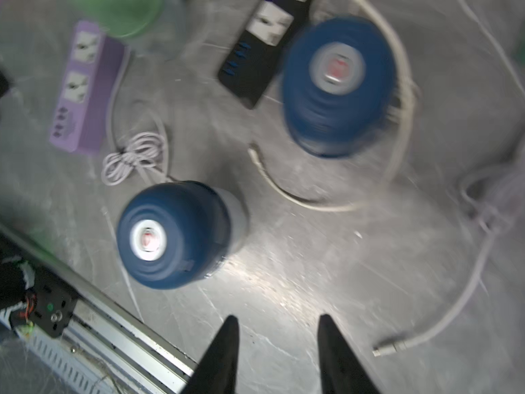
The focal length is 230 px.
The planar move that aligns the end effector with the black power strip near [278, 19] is 0.4 centimetres to the right and 13.9 centimetres up.
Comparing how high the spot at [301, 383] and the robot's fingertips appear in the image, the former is lower.
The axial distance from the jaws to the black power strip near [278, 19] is 23.2 centimetres.
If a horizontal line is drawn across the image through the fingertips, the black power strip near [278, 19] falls above it.
